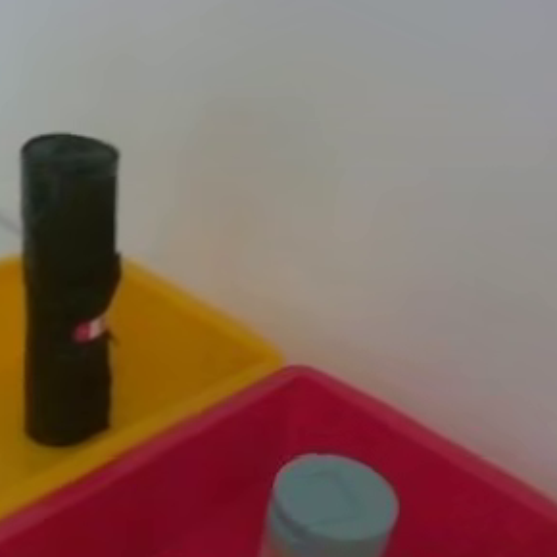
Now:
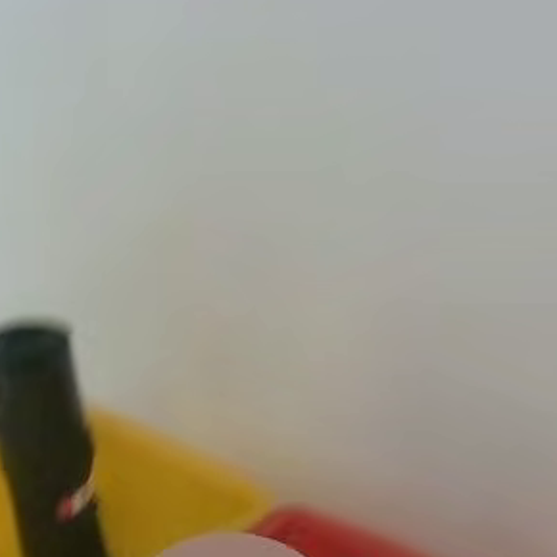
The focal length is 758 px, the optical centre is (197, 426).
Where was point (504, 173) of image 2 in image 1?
[455, 184]
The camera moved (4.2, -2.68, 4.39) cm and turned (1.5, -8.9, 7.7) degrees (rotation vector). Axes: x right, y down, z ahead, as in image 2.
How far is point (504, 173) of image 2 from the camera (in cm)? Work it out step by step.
Match in image 1: (455, 184)
Lens distortion: small
Without the rotation = (455, 184) rotated by (-1.5, 8.9, -7.7) degrees = (555, 149)
Shift in x = 555 - 504 = 51 px
Pixels from centre = 555 - 197 = 358 px
Depth = (focal length * move right - pixels from centre * move ahead) / shift = (758 * 4.2 - 358 * 4.39) / 51 = (3183.6 - 1571.62) / 51 = 1611.98 / 51 = 31.6 cm
